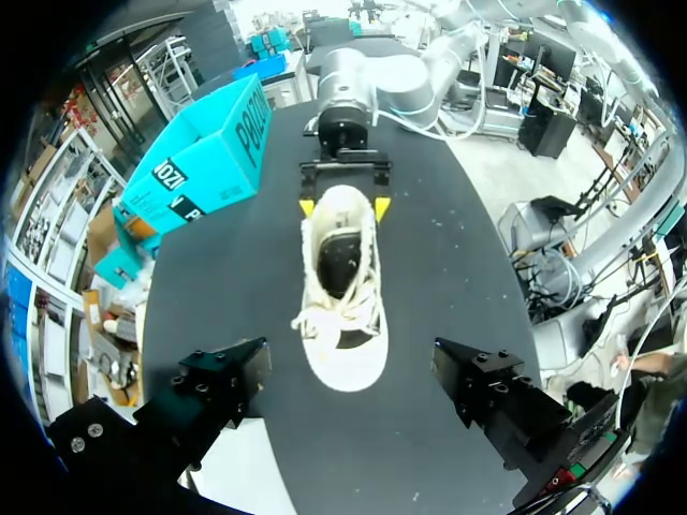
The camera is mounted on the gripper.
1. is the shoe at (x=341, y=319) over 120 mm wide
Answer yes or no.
No
